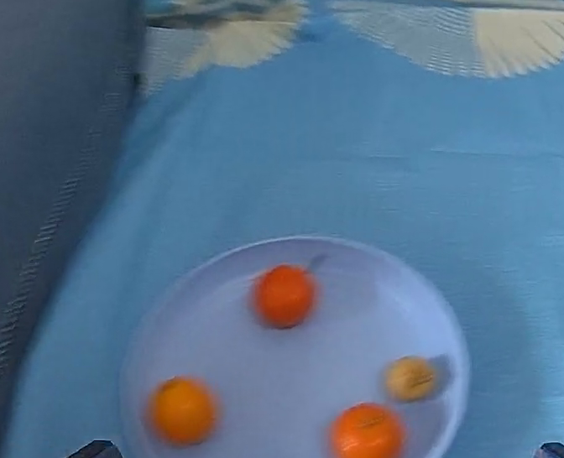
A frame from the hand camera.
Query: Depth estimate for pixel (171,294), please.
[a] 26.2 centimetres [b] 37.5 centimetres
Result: [b]
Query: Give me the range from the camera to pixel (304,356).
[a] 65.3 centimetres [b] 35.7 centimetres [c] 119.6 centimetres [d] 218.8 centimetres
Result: [b]
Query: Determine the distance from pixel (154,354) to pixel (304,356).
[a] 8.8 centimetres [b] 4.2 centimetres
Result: [a]
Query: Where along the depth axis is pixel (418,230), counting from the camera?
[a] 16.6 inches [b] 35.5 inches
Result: [a]
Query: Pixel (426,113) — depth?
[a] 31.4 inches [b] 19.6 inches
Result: [b]
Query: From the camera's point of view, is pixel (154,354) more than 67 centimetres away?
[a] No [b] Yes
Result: [a]
